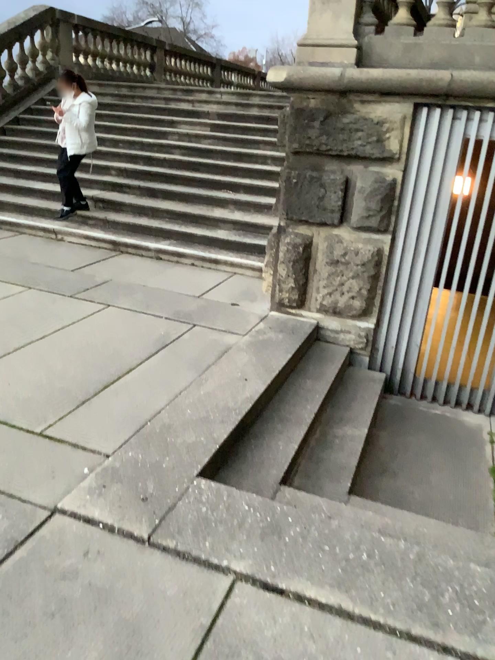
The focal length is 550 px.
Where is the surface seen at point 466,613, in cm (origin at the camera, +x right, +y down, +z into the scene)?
(72, 95, 179)

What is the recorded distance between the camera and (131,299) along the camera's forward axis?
445 centimetres

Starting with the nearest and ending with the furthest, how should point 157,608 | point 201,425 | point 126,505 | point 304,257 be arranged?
1. point 157,608
2. point 126,505
3. point 201,425
4. point 304,257

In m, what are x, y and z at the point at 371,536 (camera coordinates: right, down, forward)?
(0.48, 0.82, 2.10)

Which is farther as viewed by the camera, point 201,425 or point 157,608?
point 201,425

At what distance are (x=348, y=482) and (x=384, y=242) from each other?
181cm

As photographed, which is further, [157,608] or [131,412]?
[131,412]

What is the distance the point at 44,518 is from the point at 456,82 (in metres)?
3.36

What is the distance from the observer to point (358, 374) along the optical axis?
416 centimetres

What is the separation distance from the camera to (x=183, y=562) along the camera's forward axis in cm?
191

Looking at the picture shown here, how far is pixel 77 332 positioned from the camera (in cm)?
371

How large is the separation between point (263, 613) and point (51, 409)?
1547 mm

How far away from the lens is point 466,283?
388 cm

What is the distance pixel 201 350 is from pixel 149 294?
118cm

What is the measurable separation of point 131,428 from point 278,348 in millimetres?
1384

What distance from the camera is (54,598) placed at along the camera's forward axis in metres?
1.72

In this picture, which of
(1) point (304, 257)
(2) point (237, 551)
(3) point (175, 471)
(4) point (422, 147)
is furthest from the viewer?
(1) point (304, 257)

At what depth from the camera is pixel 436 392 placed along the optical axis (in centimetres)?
424

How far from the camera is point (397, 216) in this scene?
12.9 feet

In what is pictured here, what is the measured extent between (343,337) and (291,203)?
3.61 ft

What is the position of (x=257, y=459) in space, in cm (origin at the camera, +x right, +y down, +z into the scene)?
(6, 68, 274)

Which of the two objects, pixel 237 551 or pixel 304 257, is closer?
pixel 237 551

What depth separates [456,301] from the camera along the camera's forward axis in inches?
156
